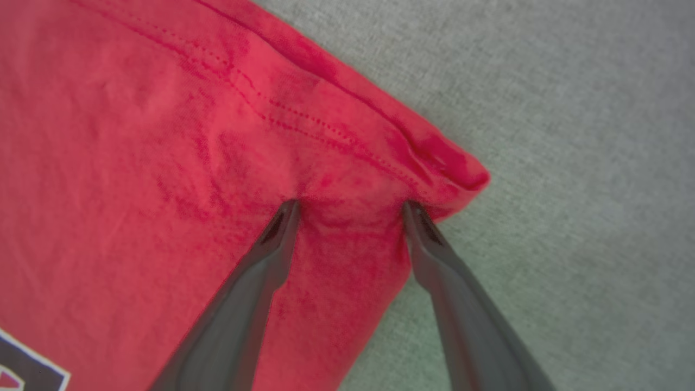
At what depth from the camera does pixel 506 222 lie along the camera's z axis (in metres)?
0.10

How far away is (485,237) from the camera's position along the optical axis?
97 millimetres

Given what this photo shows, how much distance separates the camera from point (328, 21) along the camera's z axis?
102mm

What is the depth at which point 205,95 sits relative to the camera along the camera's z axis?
108 millimetres

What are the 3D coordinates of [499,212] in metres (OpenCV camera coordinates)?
(0.056, 0.007, 0.095)

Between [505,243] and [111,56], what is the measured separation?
17.0 cm

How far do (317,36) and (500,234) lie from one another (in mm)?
102

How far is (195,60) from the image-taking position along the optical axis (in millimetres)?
105

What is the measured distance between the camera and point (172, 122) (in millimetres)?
106

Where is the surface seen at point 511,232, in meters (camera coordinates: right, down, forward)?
(0.059, 0.014, 0.094)

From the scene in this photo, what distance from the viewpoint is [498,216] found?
0.10 meters

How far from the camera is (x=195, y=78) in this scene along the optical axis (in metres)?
0.11

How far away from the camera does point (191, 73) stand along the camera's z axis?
106 millimetres

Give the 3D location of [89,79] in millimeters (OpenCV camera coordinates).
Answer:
(-104, -46, 102)
